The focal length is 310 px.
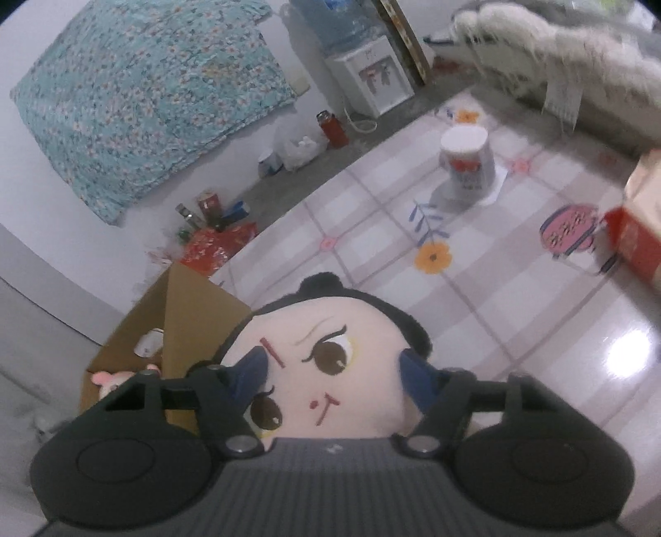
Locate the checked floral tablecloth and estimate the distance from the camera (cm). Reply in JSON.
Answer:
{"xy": [475, 298], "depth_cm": 23.1}

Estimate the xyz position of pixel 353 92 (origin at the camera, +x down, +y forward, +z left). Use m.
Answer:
(-0.930, 1.323, -0.095)

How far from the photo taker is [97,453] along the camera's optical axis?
0.04 metres

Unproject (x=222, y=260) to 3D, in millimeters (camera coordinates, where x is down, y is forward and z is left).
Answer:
(-76, 1157, 438)

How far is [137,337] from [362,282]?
302 millimetres

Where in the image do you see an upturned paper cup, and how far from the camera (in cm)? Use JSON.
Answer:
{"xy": [467, 165], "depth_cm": 24.7}

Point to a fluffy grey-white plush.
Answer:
[558,54]

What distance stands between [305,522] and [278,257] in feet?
1.16

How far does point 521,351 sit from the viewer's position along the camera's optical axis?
0.619 ft

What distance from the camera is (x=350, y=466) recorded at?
0.05 meters

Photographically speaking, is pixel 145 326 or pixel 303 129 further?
pixel 303 129

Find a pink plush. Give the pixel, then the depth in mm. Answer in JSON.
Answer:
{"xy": [112, 378], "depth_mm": 344}

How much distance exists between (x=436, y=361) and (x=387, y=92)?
1.46m

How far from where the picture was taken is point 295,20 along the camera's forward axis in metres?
1.10

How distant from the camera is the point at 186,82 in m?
1.12

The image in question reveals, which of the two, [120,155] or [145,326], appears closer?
[145,326]

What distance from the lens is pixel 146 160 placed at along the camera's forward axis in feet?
4.17

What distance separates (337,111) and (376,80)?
1.078 ft

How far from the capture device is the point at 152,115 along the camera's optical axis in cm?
115.2

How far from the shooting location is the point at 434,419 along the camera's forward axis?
68 millimetres

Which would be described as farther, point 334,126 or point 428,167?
point 334,126

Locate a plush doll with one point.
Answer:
(326, 364)

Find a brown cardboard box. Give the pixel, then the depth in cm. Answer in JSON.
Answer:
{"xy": [174, 331], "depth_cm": 23.2}
